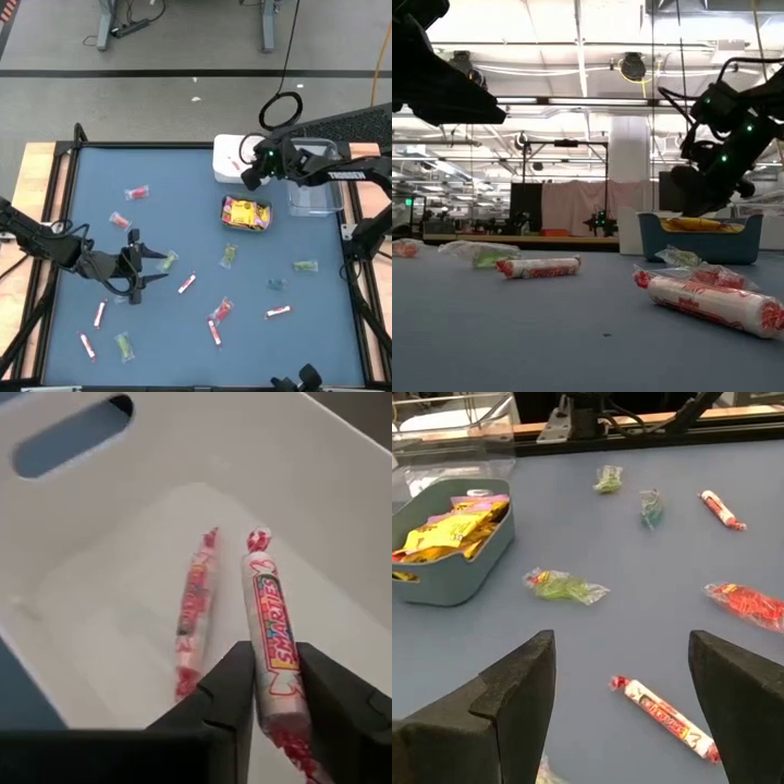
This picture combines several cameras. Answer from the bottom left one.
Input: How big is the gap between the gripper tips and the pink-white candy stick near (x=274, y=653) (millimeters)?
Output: 16 mm
